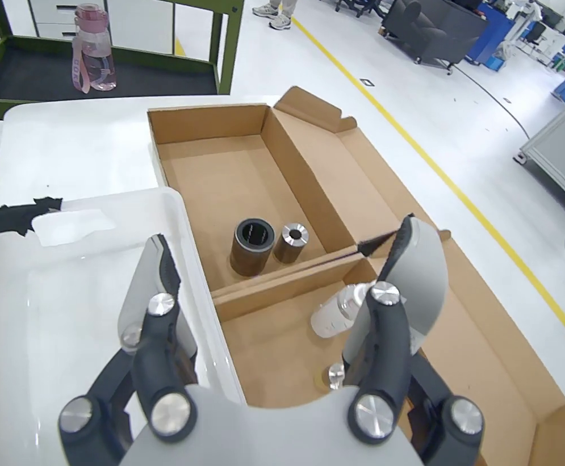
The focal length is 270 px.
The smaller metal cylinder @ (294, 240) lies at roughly thirty-seven centimetres from the camera.
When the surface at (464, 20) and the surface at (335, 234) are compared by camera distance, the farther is the surface at (464, 20).
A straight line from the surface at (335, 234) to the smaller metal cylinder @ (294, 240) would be seven centimetres long.
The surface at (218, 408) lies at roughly six centimetres from the camera.
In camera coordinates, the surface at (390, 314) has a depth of eight centimetres.
